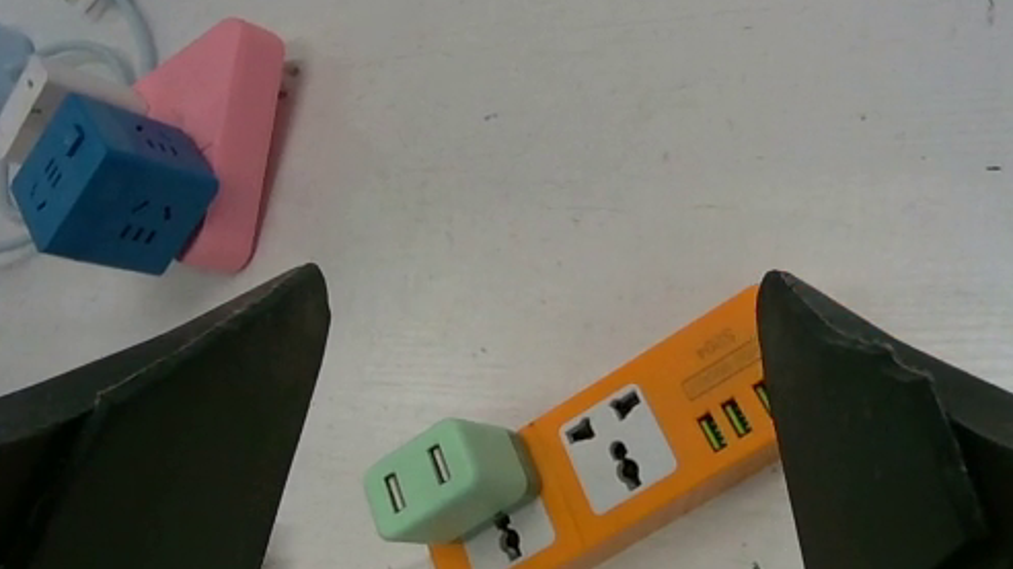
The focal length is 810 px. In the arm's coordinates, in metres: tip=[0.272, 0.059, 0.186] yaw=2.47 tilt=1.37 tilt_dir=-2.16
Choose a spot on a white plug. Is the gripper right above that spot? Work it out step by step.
White plug: at (46, 83)
Spot straight below the gripper: (727, 427)
Error right in the picture ≈ -0.322 m
Error up in the picture ≈ 0.183 m
Picture right, in the arm's axes = (cos(yaw), sin(yaw)) = (cos(2.47), sin(2.47)) = (-0.783, 0.622)
Picture up, in the arm's axes = (-sin(yaw), cos(yaw)) = (-0.622, -0.783)
Move = error right × picture right + error up × picture up = -0.322 × (-0.783, 0.622) + 0.183 × (-0.622, -0.783) = (0.138, -0.344) m
Goal = tip + move = (0.272, 0.059) + (0.138, -0.344) = (0.410, -0.285) m
Distance to move = √(0.138² + (-0.344)²) = 0.371 m
Lined up (within 0.02 m)? 0.371 ≥ 0.02, so no
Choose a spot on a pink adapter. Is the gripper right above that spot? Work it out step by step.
Pink adapter: at (218, 89)
Spot straight below the gripper: (727, 427)
Error right in the picture ≈ -0.251 m
Error up in the picture ≈ 0.189 m
Picture right, in the arm's axes = (cos(yaw), sin(yaw)) = (cos(2.47), sin(2.47)) = (-0.783, 0.622)
Picture up, in the arm's axes = (-sin(yaw), cos(yaw)) = (-0.622, -0.783)
Move = error right × picture right + error up × picture up = -0.251 × (-0.783, 0.622) + 0.189 × (-0.622, -0.783) = (0.079, -0.304) m
Goal = tip + move = (0.272, 0.059) + (0.079, -0.304) = (0.351, -0.245) m
Distance to move = √(0.079² + (-0.304)²) = 0.314 m
Lined up (within 0.02 m)? 0.314 ≥ 0.02, so no
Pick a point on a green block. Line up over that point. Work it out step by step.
Green block: at (461, 473)
Spot straight below the gripper: (727, 427)
Error right in the picture ≈ -0.073 m
Error up in the picture ≈ -0.016 m
Picture right, in the arm's axes = (cos(yaw), sin(yaw)) = (cos(2.47), sin(2.47)) = (-0.783, 0.622)
Picture up, in the arm's axes = (-sin(yaw), cos(yaw)) = (-0.622, -0.783)
Move = error right × picture right + error up × picture up = -0.073 × (-0.783, 0.622) + (-0.016) × (-0.622, -0.783) = (0.067, -0.033) m
Goal = tip + move = (0.272, 0.059) + (0.067, -0.033) = (0.339, 0.026) m
Distance to move = √(0.067² + (-0.033)²) = 0.075 m
Already lined up (within 0.02 m)? 0.075 ≥ 0.02, so no
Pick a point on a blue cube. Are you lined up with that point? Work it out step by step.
Blue cube: at (114, 187)
Spot straight below the gripper: (727, 427)
Error right in the picture ≈ -0.254 m
Error up in the picture ≈ 0.112 m
Picture right, in the arm's axes = (cos(yaw), sin(yaw)) = (cos(2.47), sin(2.47)) = (-0.783, 0.622)
Picture up, in the arm's axes = (-sin(yaw), cos(yaw)) = (-0.622, -0.783)
Move = error right × picture right + error up × picture up = -0.254 × (-0.783, 0.622) + 0.112 × (-0.622, -0.783) = (0.129, -0.246) m
Goal = tip + move = (0.272, 0.059) + (0.129, -0.246) = (0.401, -0.187) m
Distance to move = √(0.129² + (-0.246)²) = 0.278 m
Lined up (within 0.02 m)? 0.278 ≥ 0.02, so no
